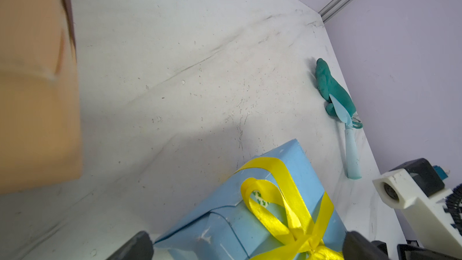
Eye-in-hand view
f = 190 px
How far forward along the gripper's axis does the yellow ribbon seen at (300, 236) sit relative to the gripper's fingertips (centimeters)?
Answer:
3.7 cm
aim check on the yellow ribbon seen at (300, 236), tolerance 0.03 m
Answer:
no
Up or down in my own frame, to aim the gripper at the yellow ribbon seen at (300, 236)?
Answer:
down
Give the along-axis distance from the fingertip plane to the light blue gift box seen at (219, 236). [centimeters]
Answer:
1.7 cm
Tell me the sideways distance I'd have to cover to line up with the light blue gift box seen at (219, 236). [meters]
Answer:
left: 0.019 m
